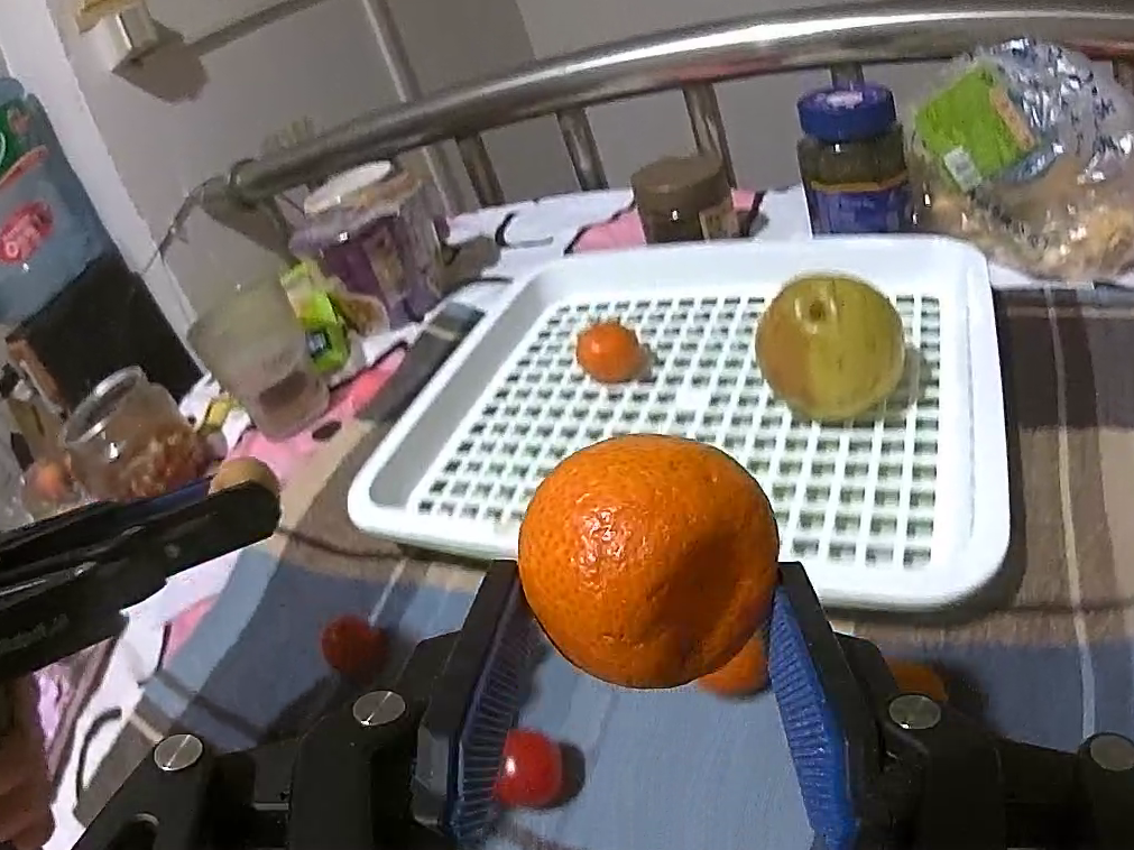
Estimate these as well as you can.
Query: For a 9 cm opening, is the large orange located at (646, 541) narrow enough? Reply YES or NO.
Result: YES
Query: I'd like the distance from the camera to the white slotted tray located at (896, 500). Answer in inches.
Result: 11.2
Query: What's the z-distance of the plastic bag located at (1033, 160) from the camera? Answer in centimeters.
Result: 35.6
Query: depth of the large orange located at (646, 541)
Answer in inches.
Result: 3.9
